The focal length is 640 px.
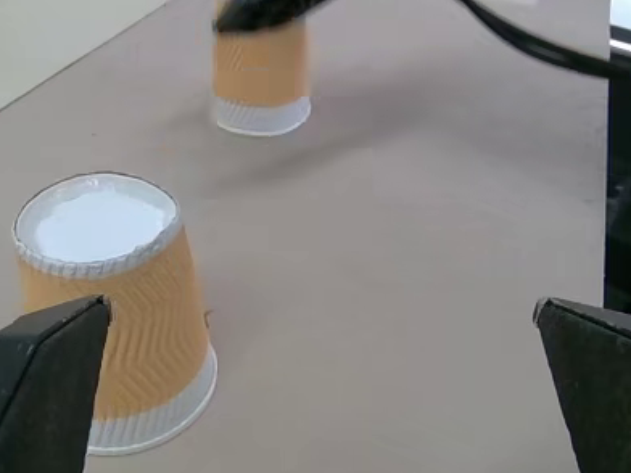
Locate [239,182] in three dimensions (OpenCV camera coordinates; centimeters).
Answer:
(-4.3, -3.0, 35.3)

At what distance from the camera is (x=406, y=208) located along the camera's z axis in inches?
13.43

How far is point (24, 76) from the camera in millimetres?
451

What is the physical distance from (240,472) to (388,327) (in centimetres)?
9.2

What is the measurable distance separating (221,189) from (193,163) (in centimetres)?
3.2

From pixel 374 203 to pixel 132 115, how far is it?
0.573 feet

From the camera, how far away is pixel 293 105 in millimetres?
398

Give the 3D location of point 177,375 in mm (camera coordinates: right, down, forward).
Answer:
(-49, 49, 219)

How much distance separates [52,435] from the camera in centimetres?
7.4

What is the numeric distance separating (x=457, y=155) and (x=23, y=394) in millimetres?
347

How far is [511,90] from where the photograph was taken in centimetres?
45.8

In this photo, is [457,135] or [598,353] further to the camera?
[457,135]

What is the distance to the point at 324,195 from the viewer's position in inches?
13.67

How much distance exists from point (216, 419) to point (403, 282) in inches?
4.36

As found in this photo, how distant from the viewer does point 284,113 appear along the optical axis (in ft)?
1.297

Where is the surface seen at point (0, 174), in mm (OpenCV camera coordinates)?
(-180, -36, 352)

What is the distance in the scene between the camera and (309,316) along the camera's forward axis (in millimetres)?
275

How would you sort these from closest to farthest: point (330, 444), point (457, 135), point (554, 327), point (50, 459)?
point (50, 459) < point (554, 327) < point (330, 444) < point (457, 135)

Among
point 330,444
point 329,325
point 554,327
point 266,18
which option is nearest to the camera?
point 554,327

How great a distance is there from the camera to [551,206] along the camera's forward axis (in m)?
0.349

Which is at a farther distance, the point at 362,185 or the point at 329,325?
the point at 362,185

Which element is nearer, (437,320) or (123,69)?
(437,320)

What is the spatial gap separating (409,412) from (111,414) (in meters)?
0.109
